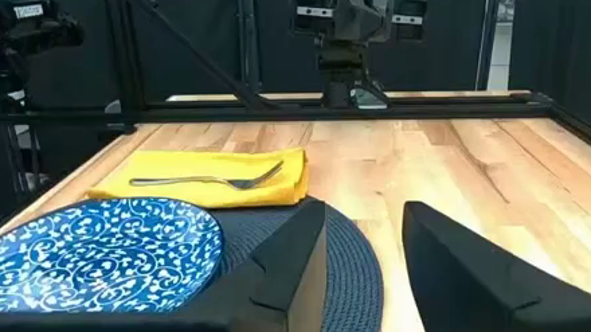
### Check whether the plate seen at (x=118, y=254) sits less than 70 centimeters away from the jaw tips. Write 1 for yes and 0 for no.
1

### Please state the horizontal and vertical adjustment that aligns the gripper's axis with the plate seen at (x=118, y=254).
19.1 centimeters to the left and 16.9 centimeters down

